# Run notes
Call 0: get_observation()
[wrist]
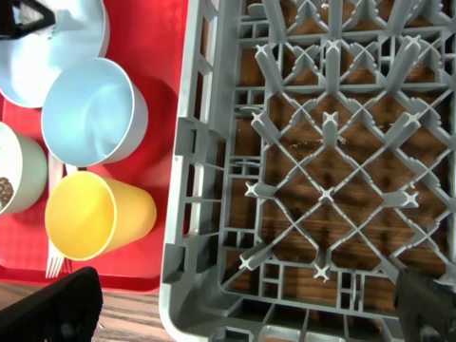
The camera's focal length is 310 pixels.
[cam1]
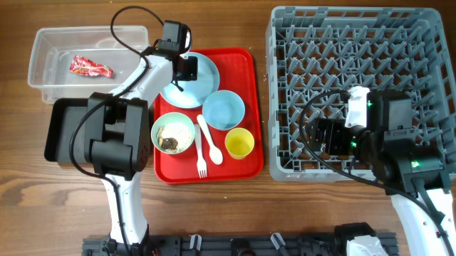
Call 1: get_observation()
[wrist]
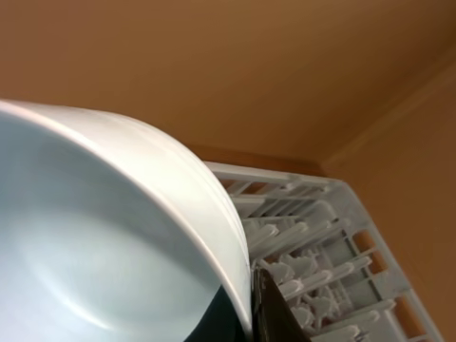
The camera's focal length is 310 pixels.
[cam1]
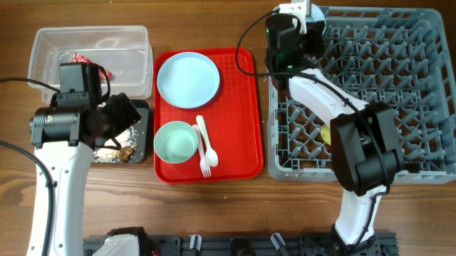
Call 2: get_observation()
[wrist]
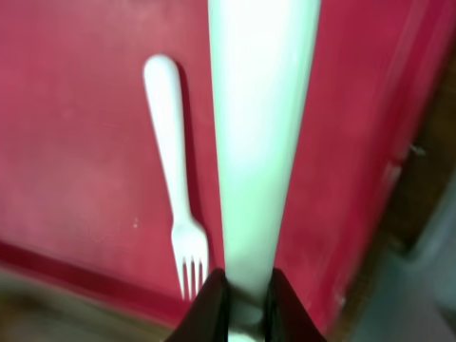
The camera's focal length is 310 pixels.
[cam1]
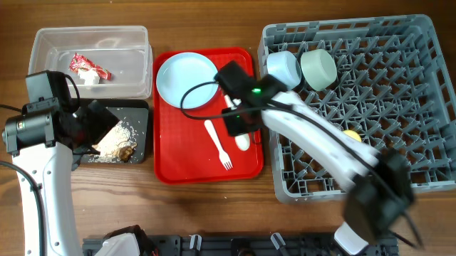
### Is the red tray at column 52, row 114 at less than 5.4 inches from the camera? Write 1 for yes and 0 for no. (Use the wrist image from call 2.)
0

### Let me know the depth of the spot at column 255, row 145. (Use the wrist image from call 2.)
Roughly 2.8 inches.

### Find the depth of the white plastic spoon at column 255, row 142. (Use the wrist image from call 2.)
About 2.8 inches.

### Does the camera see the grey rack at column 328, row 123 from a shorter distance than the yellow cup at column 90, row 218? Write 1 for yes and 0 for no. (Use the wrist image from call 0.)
1

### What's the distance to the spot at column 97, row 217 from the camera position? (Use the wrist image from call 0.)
Somewhere near 12.9 inches.

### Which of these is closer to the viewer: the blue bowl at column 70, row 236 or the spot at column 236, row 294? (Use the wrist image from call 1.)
The spot at column 236, row 294 sits closer.

